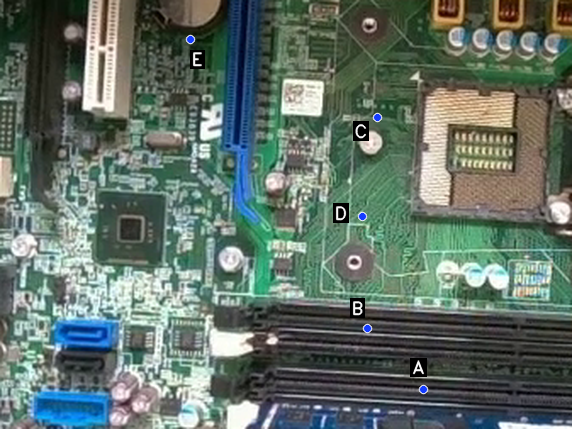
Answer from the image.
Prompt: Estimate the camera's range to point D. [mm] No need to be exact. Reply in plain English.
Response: Point D sits about 213 millimetres away.

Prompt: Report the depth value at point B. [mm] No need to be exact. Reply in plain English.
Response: Roughly 207 millimetres from the viewpoint.

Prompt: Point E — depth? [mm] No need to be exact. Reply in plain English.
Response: Close to 220 millimetres.

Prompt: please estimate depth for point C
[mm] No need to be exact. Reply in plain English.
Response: Point C sits about 213 millimetres away.

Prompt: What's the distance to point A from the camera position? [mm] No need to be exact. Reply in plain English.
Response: That's 204 millimetres.

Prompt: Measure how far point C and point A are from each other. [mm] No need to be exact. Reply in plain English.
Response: Roughly 87 millimetres in a straight line.

